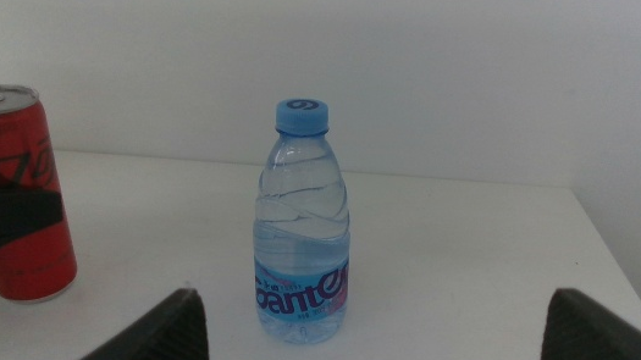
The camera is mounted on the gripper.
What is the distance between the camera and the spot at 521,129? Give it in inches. 24 in
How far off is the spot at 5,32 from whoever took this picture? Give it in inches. 25 in
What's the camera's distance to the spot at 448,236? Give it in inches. 21 in
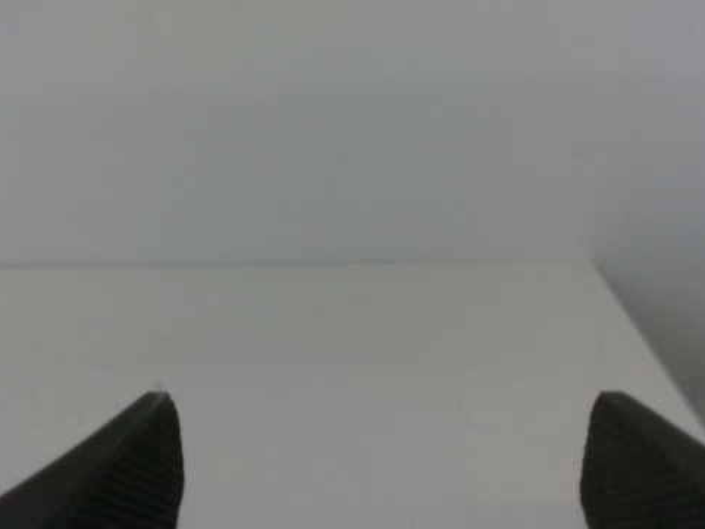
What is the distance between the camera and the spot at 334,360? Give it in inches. 20 in
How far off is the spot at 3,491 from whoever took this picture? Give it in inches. 15 in
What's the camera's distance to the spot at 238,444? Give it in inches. 16 in
